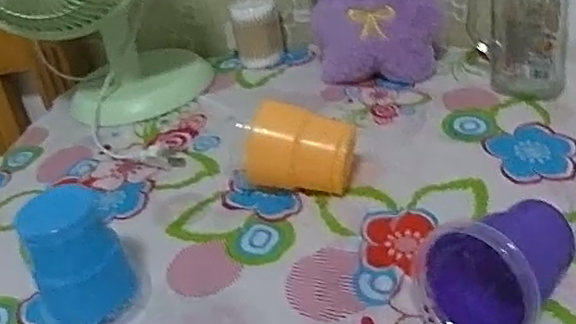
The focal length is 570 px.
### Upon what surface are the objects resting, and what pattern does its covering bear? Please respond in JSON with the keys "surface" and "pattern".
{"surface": "table", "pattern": "floral"}

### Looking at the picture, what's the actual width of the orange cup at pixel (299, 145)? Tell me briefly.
Probably around 3.2 inches.

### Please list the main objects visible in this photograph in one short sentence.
The photograph shows blue, orange and purple cups, a green fan, a purple plush item, a container of cotton swabs and a clear glass vessel.

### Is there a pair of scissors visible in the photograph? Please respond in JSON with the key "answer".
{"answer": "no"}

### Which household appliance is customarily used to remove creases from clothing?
An iron

